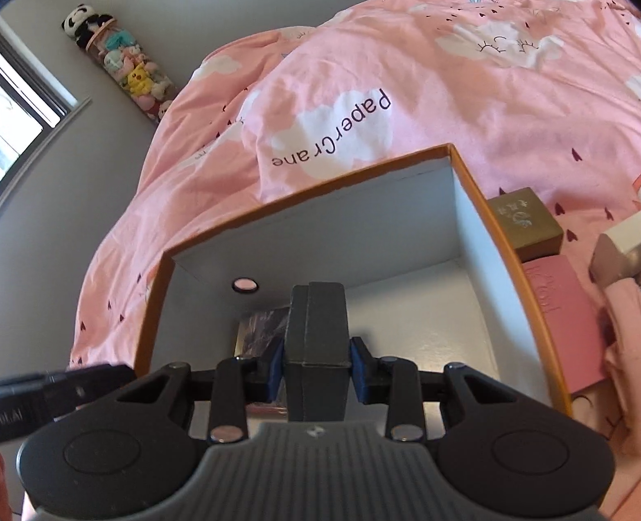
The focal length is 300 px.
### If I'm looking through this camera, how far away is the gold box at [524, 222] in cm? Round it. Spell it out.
nineteen centimetres

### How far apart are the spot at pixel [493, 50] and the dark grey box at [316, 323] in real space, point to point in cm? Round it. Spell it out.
forty-eight centimetres

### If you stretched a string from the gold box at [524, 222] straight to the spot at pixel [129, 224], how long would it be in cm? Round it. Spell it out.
fifty-one centimetres

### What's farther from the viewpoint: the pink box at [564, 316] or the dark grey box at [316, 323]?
the pink box

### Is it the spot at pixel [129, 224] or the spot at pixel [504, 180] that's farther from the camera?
the spot at pixel [129, 224]

